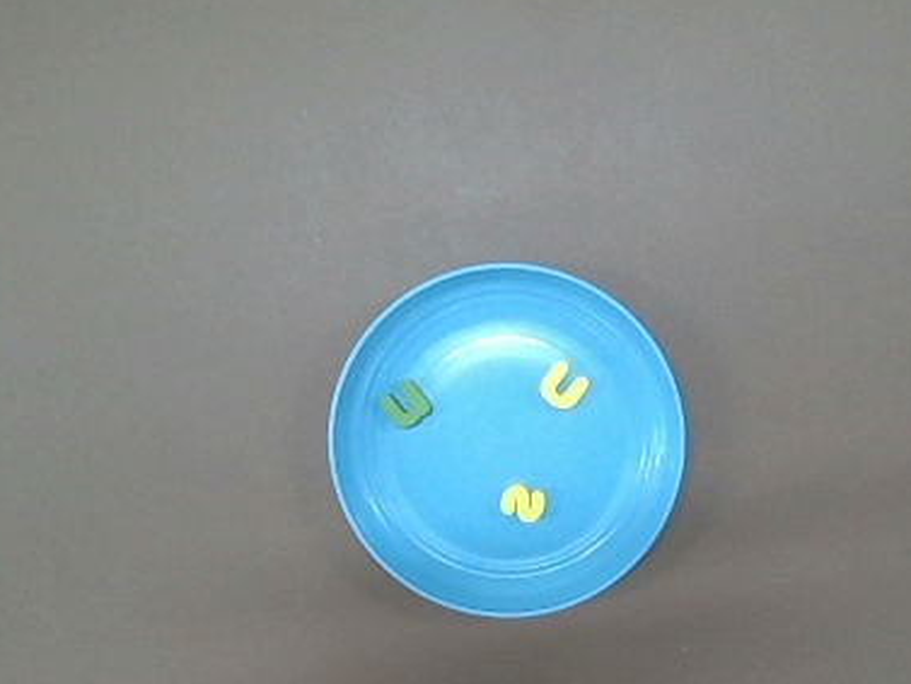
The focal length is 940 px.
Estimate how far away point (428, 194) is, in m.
0.524
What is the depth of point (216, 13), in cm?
51.0
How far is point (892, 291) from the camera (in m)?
0.530
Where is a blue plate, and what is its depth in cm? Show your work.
Position in the image: (501, 479)
Edges: (329, 439), (685, 439)
Span in the image = 685 − 329 = 356 px
True span ≈ 19.7 cm
Distance = focal length × true span / span in the image = 940 × 19.7 / 356 = 52.0 cm
